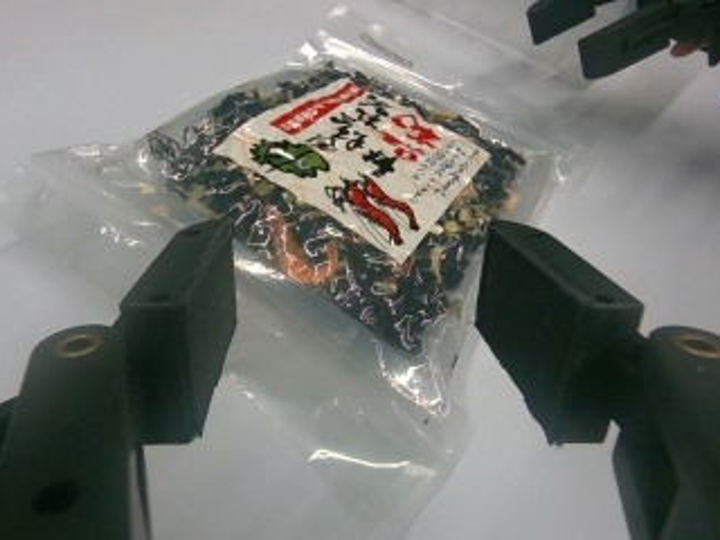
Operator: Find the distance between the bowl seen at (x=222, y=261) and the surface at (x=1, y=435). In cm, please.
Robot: can't see any bowl
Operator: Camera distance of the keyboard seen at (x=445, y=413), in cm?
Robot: no keyboard visible
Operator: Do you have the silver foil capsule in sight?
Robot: no
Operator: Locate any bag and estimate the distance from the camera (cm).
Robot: (x=347, y=223), 20.0 cm
